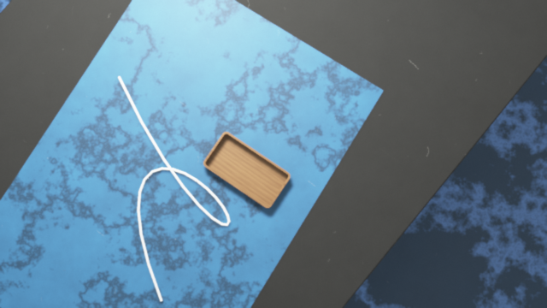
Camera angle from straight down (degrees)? 6 deg.
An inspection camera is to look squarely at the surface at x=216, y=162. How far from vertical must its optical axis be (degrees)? 0 deg.
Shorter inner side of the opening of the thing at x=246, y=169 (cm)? 5.4 centimeters.
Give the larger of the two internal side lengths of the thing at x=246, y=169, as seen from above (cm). 11.0 centimeters.
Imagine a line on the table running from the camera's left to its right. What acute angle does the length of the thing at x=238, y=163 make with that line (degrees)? 34 deg.
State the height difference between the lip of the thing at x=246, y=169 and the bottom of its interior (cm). 1.3 centimeters.
